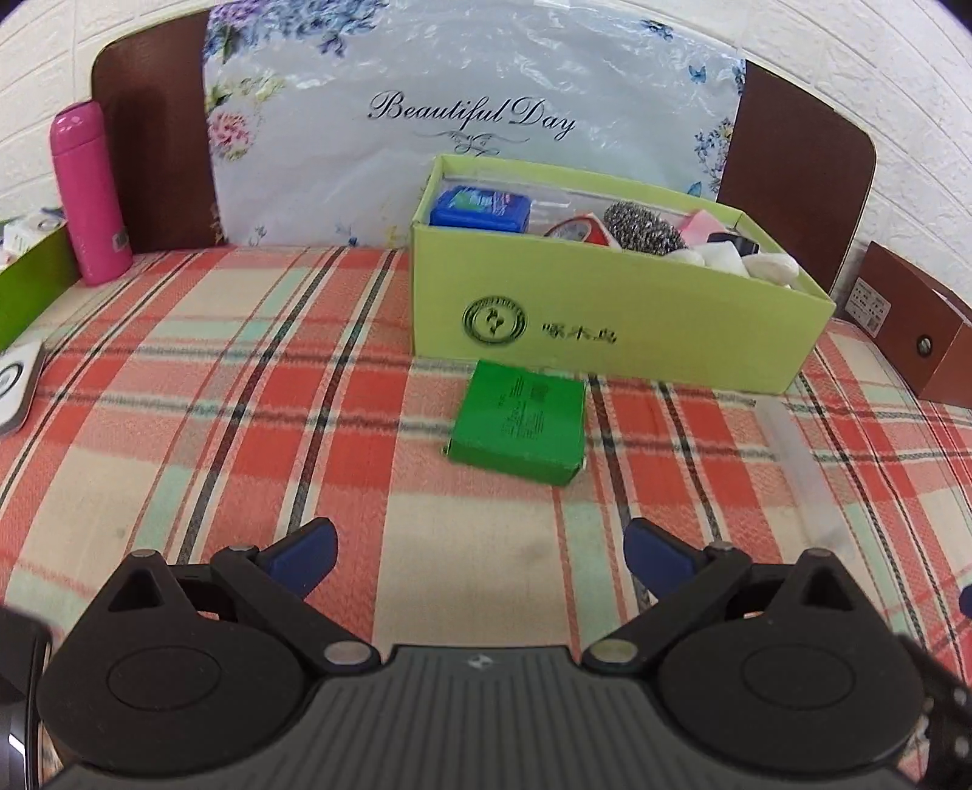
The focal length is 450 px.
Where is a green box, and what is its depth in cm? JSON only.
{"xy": [521, 420], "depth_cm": 22.0}
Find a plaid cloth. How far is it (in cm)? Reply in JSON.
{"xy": [220, 396], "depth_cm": 23.4}
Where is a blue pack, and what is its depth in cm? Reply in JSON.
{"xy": [460, 206], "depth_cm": 24.8}
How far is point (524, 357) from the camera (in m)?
0.27
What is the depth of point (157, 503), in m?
0.18
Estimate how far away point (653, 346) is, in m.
0.26
